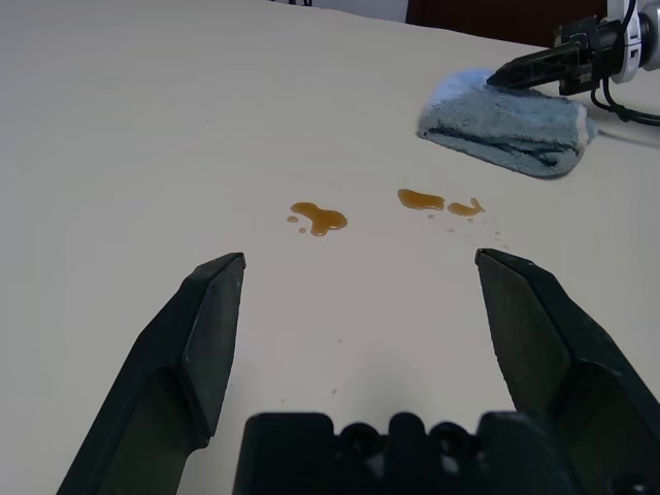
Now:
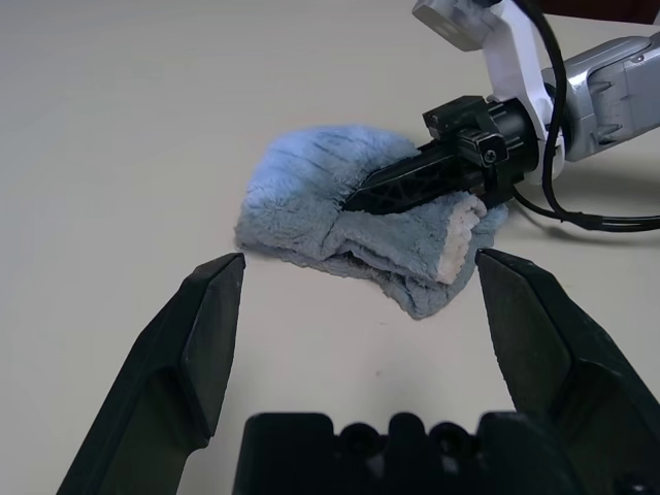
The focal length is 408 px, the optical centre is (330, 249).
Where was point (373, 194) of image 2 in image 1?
moved
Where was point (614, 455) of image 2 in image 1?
on the gripper
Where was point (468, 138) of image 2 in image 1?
moved
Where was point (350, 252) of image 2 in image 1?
moved
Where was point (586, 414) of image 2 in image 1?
on the gripper
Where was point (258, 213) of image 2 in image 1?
moved
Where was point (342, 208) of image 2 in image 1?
moved
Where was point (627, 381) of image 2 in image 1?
on the gripper
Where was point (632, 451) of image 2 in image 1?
on the gripper
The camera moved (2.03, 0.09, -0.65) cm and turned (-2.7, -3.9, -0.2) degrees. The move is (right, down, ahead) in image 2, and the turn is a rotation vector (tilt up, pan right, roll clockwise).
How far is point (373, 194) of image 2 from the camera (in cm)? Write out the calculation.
Match in image 1: it moved, so can't triangulate
Depth ≈ 25.8 cm
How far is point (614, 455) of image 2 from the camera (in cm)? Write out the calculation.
Match in image 1: it moves with the camera, so can't triangulate
Depth ≈ 7.0 cm
